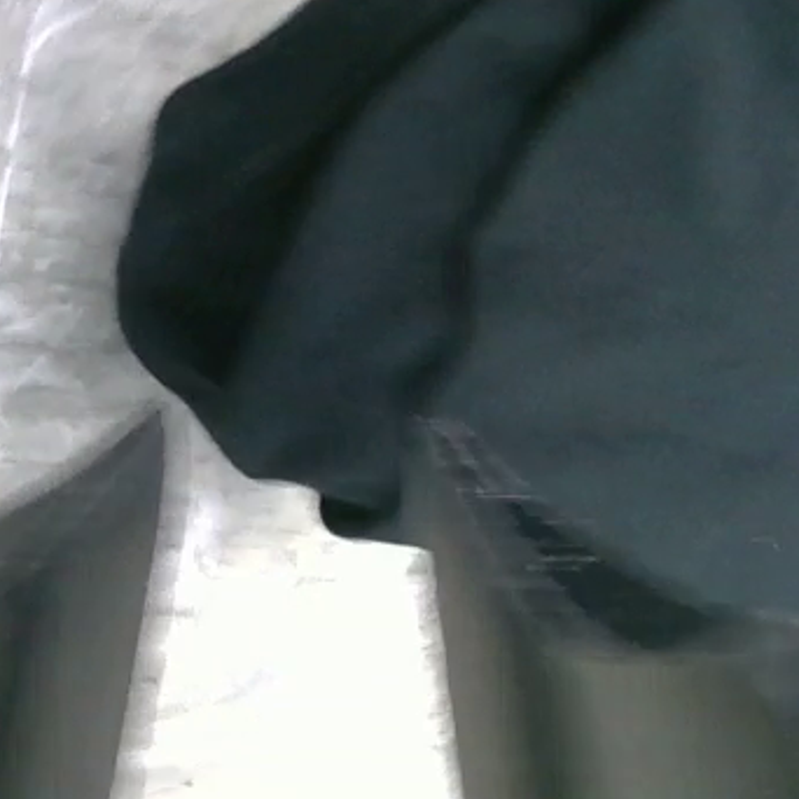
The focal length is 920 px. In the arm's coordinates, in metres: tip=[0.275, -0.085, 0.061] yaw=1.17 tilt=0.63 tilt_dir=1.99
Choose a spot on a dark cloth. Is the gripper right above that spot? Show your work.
Dark cloth: at (657, 169)
Where the gripper would land: (205, 329)
Gap right in the image: about 0.113 m
Gap up in the image: about 0.022 m
Image right, in the arm's axes = (cos(yaw), sin(yaw)) = (cos(1.17), sin(1.17)) = (0.390, 0.921)
Image up, in the arm's axes = (-sin(yaw), cos(yaw)) = (-0.921, 0.390)
Move = gap right * image right + gap up * image up = 0.113 * (0.390, 0.921) + 0.022 * (-0.921, 0.390) = (0.024, 0.113) m
Target = tip + move = (0.275, -0.085) + (0.024, 0.113) = (0.299, 0.028) m
Distance to move = sqrt(0.024^2 + 0.113^2) = 0.116 m
Lined up (within 0.02 m)? 0.116 >= 0.02, so no
